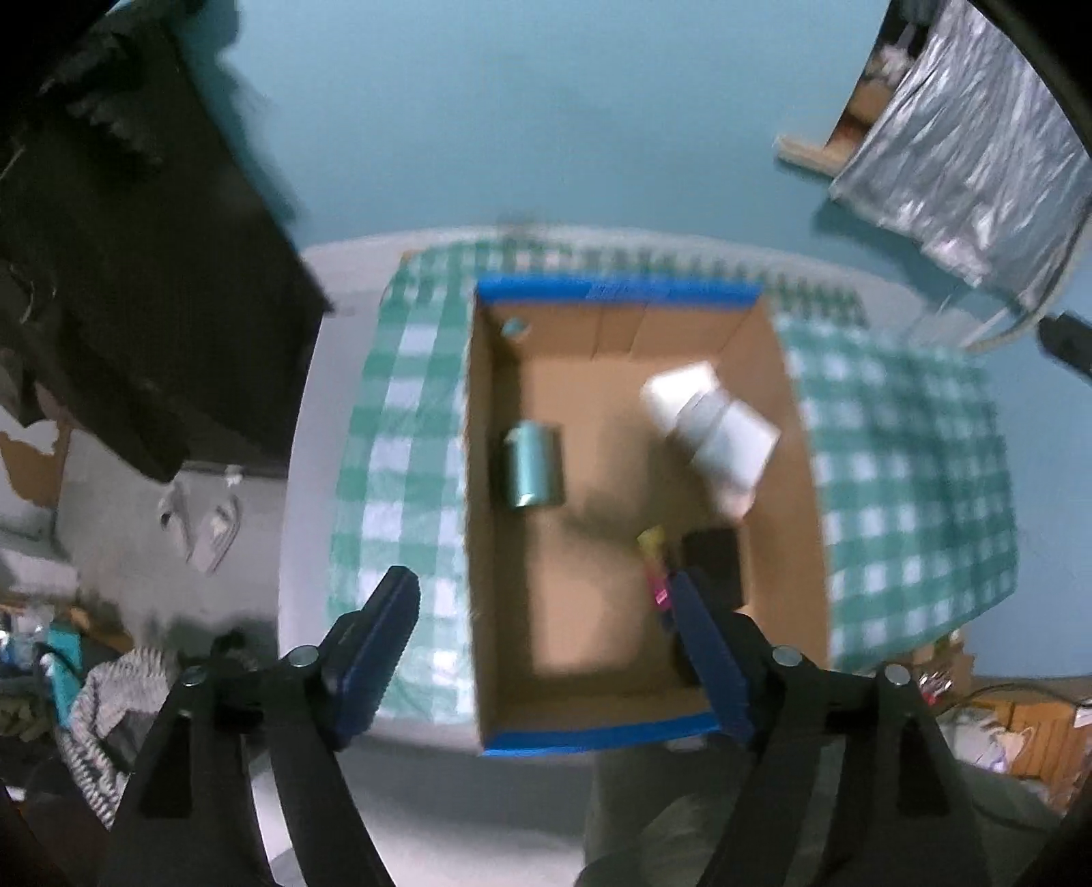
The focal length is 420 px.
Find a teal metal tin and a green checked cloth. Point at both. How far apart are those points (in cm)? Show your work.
Teal metal tin: pixel (533, 464), depth ≈ 30.3 cm
Green checked cloth: pixel (403, 424), depth ≈ 35.1 cm
Difference in the image plane ≈ 12.0 cm
Depth difference = 35.1 - 30.3 = 4.8 cm
Distance = sqrt(difference in the image plane^2 + depth difference^2) = sqrt(12.0^2 + 4.8^2) = 12.9 cm
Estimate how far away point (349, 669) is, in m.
0.07
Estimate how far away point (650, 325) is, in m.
0.32
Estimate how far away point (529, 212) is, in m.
0.70
